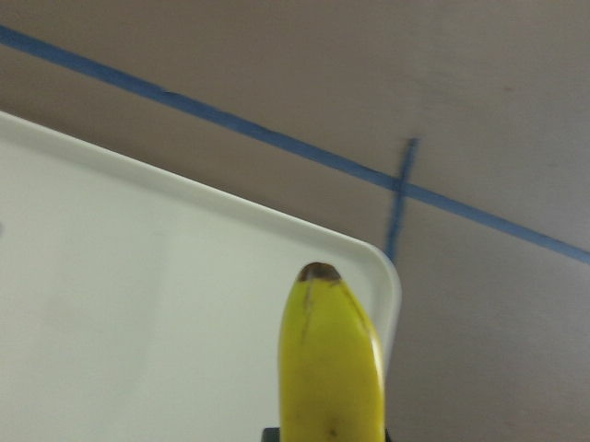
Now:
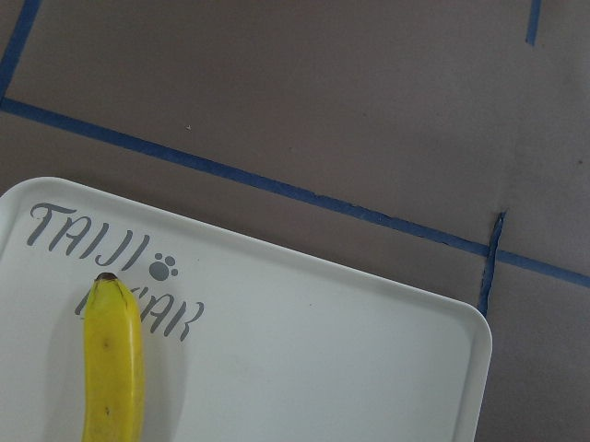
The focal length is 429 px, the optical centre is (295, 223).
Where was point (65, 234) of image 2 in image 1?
out of view
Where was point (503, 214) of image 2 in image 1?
[415, 141]
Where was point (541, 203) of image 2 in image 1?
[461, 132]
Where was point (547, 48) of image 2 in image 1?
out of view
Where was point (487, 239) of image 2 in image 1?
[394, 170]
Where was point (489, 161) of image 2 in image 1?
[399, 75]
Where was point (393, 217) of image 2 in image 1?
[273, 131]
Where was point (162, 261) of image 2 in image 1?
out of view
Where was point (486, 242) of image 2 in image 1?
[393, 173]
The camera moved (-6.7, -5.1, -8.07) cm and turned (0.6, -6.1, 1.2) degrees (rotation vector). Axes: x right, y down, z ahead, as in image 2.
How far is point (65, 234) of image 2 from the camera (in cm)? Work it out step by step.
In image 1: out of view, so can't triangulate
Depth ~ 29.0 cm
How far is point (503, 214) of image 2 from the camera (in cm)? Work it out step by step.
In image 1: (415, 141)
Lens distortion: small
With the camera's turn undone = (415, 141) rotated by (-0.6, 6.1, -1.2) degrees = (464, 140)
Shift in y = 140 - 214 = -74 px
Pixels from centre = 140 - 223 = -83 px
Depth = (focal length * move down - pixels from centre * move ahead) / shift = (429 * (-5.1) - (-83) * (-8.07)) / (-74) = (-2187.9 - 669.81) / (-74) = -2857.71 / (-74) = 38.6 cm
